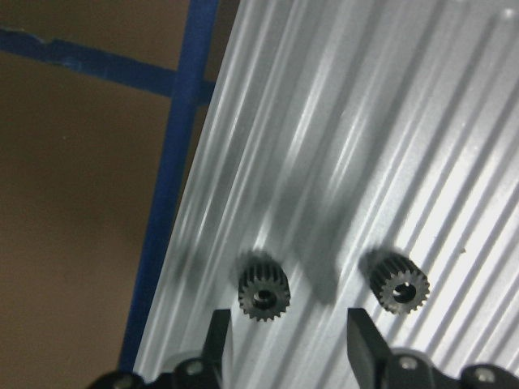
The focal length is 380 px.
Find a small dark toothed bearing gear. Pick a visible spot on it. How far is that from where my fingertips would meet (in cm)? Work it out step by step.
Where the fingertips would meet: at (288, 330), depth ≈ 16.0 cm
Small dark toothed bearing gear: at (263, 292), depth ≈ 15.9 cm
Forward = object depth - fingertip depth = 15.9 - 16.0 = -0.1 cm
Right of the fingertips ≈ -1.1 cm
Down from the fingertips ≈ -1.7 cm
Distance = √(forward² + right² + down²) = √((-0.1)² + (-1.1)² + (-1.7)²) = 2.0 cm
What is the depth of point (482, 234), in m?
0.158
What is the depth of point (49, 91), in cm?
14.4
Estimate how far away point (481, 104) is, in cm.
14.4
